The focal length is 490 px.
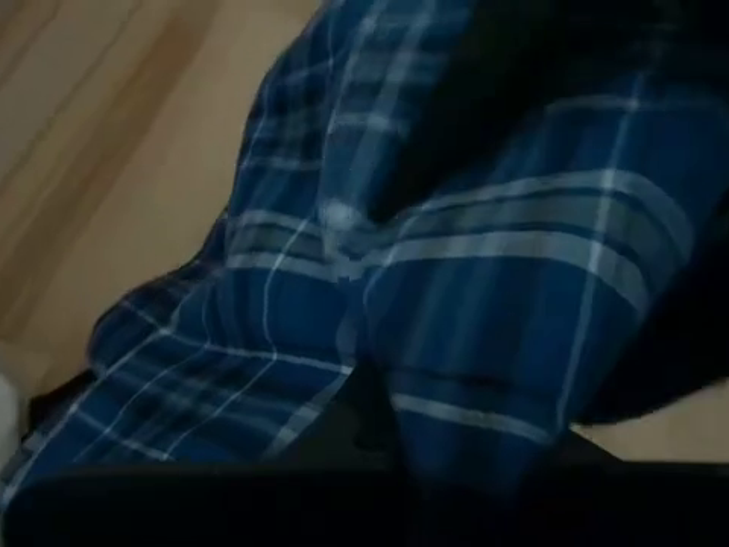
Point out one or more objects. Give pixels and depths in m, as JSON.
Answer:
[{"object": "cloth", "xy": [497, 274], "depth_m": 0.082}]

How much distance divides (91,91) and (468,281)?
311mm

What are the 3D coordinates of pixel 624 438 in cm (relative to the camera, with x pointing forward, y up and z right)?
(28.2, -9.7, 15.3)

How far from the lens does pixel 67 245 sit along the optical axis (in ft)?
0.880

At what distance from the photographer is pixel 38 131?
0.290 meters

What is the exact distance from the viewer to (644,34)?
9.1 cm

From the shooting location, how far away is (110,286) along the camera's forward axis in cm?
26.4

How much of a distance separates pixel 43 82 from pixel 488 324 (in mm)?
334

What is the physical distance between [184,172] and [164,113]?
45 millimetres

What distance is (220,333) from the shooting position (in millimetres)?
146

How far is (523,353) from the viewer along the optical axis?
0.247ft

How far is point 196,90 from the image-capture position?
0.320 metres

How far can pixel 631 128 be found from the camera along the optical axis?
85 millimetres

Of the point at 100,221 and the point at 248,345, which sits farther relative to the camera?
the point at 100,221

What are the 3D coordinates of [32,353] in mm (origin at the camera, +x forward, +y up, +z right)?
(245, -40, -164)

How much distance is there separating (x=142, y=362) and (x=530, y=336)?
0.131 m

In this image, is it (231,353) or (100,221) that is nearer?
(231,353)

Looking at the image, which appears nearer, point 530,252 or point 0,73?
point 530,252
